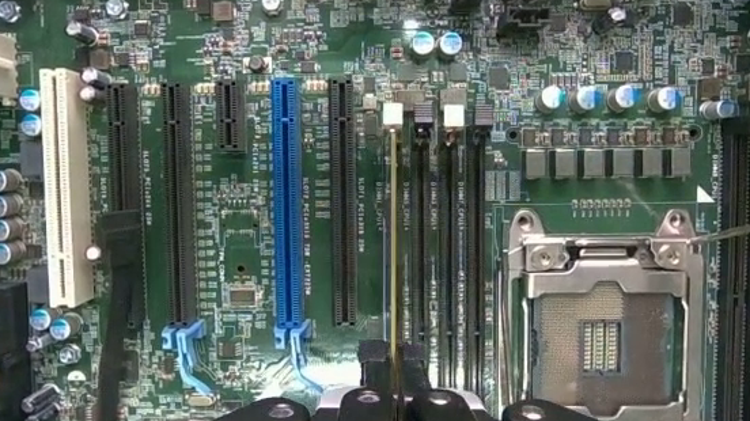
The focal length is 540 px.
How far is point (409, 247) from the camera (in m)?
0.202
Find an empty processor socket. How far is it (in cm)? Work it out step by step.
Location: (599, 345)
Edges: (512, 328), (703, 328)
Span in pixels = 703 − 512 = 191 px
Physical span ≈ 7.2 cm
Depth = focal length × physical span / span in pixels = 540 × 7.2 / 191 = 20.4 cm
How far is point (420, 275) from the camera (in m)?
0.202
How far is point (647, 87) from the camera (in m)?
0.197
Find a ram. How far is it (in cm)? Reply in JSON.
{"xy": [396, 257], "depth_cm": 20.0}
